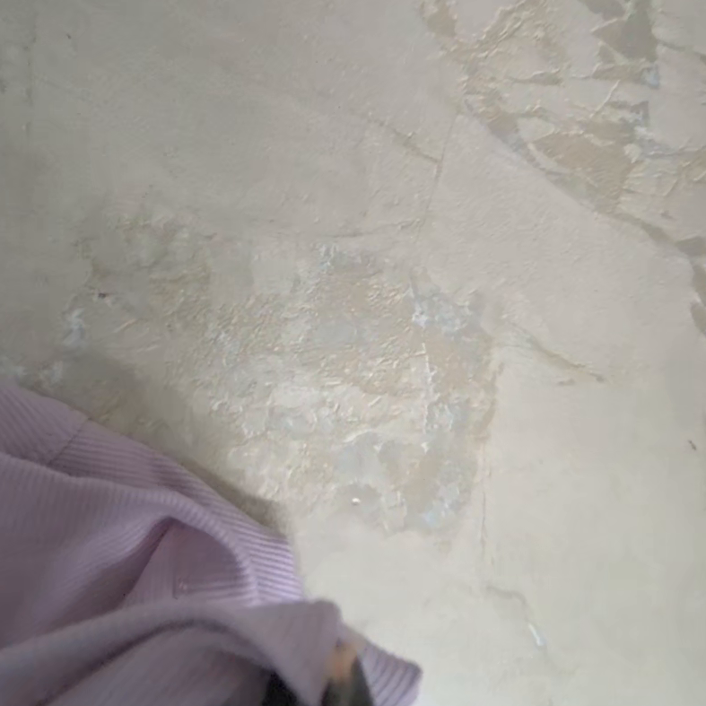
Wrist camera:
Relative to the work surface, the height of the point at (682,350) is 0 inches.
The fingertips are 4 inches off the work surface.
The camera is 8 inches above the work surface.
